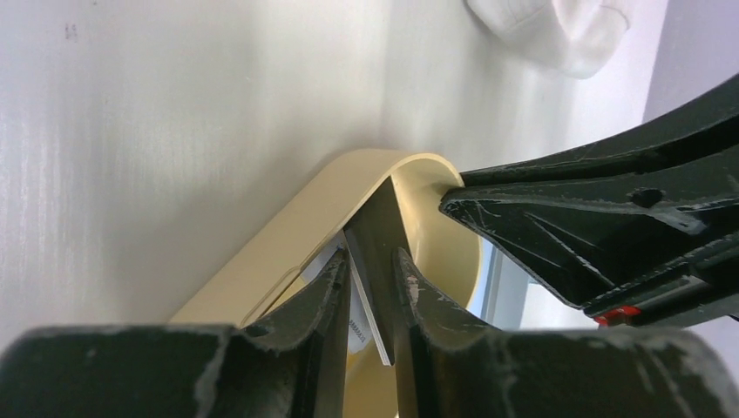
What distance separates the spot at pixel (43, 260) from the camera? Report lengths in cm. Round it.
11
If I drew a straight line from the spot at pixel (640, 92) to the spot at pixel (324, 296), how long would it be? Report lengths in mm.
557
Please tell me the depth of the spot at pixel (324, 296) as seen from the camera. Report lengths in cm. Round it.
10
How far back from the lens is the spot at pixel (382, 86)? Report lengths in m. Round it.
0.19
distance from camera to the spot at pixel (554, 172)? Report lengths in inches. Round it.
6
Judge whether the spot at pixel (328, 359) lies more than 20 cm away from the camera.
No
